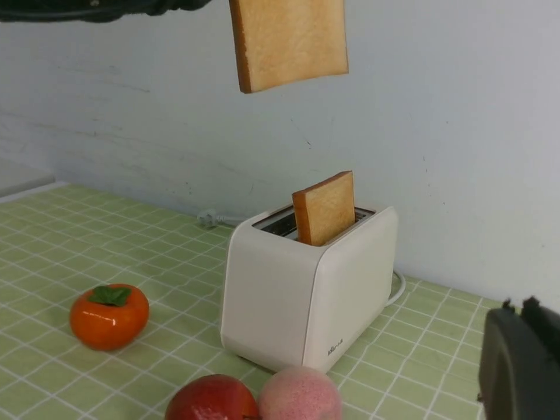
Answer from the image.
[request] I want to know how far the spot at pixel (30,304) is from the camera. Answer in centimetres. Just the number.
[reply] 73.9
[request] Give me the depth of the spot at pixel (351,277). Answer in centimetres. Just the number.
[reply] 56.5
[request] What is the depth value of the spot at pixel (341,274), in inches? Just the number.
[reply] 21.2
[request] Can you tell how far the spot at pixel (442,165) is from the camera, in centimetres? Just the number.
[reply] 77.3
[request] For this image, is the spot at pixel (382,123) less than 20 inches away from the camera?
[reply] no
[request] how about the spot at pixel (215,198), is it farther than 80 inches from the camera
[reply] no
